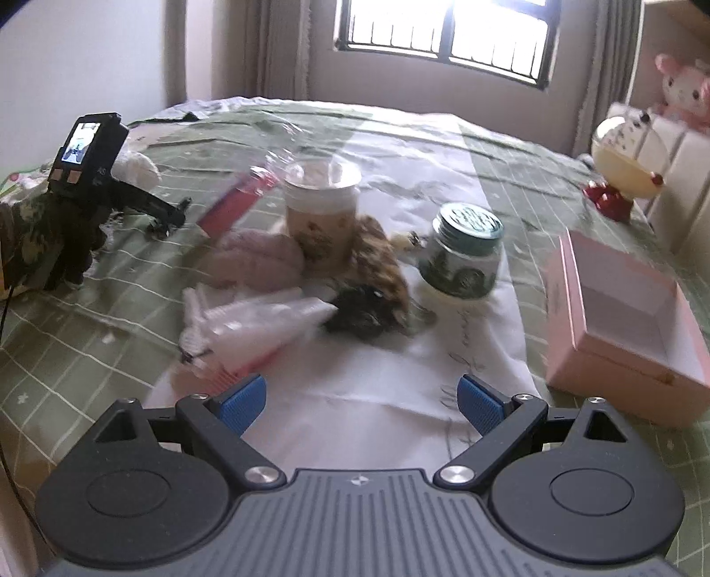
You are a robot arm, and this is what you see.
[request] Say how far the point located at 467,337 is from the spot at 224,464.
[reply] They're about 254mm apart.
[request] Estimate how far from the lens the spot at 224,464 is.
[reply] I'd say 59mm.
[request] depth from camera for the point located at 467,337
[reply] The point located at 467,337 sits about 281mm away.
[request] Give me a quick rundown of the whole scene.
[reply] A bed with a green patterned cover and a white sheet down the middle has a loose group of items on it, including a lidded cup, a jar with a green lid and some clear plastic packaging. An open pink box sits on the right, and a handheld device with a lit screen is at the left. Behind the bed are a barred window and grey curtains, and the black gripper with blue pads fills the bottom of the view.
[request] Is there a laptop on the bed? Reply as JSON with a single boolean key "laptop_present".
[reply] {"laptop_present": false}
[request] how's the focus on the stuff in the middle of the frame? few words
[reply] Soft, somewhat blurry
